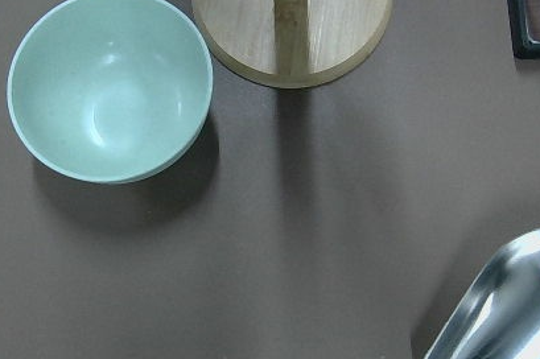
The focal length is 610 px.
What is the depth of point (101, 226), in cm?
43.4
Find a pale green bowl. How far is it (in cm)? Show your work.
Pixel: (110, 79)
Edges: (8, 86), (211, 86)
Apparent size = 211 - 8 = 203 px
True size ~ 13.3 cm
Depth = focal length * true size / apparent size = 610 * 13.3 / 203 = 40.0 cm
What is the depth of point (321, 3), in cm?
45.0
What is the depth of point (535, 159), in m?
0.431
